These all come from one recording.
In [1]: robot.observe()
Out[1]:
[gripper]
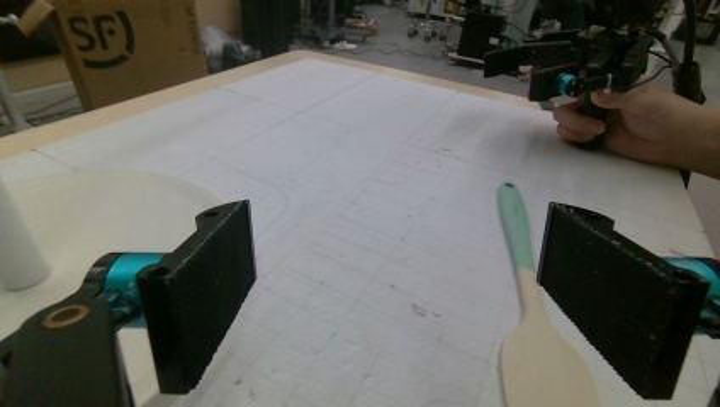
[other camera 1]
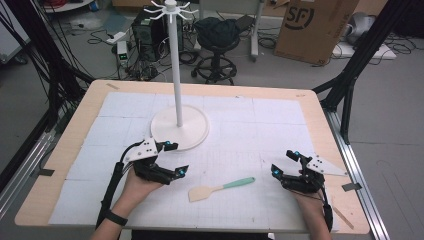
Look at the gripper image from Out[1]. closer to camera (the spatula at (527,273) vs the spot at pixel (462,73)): the spatula at (527,273)
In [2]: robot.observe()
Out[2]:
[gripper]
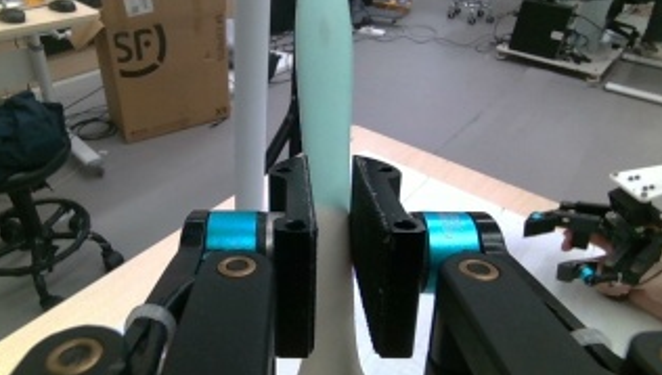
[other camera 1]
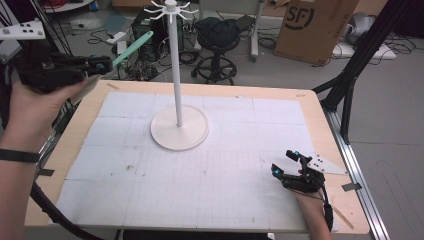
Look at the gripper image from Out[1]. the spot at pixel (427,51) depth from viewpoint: 3675 mm
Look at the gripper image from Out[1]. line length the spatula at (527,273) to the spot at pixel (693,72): 290 mm
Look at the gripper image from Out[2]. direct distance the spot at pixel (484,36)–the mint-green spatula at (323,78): 4290 mm
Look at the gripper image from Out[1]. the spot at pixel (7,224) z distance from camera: 165 mm
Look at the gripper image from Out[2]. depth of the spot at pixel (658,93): 3220 mm
